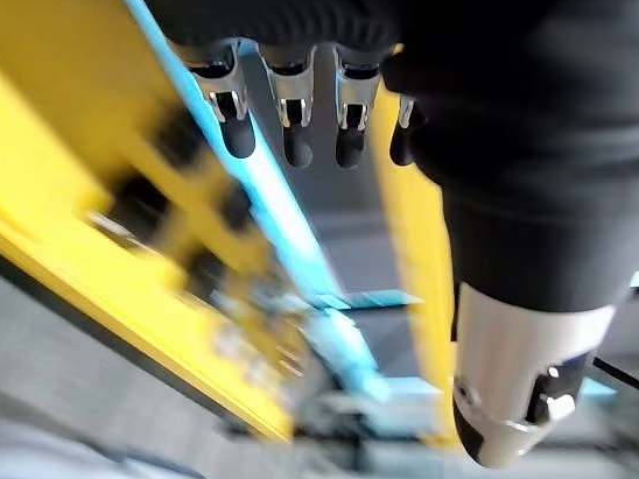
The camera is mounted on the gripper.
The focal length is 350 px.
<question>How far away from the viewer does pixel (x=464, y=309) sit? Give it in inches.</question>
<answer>Around 4.4 in</answer>
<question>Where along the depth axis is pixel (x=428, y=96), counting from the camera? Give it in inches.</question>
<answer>Around 2.6 in</answer>
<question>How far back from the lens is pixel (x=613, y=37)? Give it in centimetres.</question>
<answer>Around 4.3 cm</answer>
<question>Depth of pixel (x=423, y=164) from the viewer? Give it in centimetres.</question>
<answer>Around 7.6 cm</answer>
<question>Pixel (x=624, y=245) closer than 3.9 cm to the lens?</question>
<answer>No</answer>
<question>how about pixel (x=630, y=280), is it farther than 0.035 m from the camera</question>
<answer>Yes</answer>
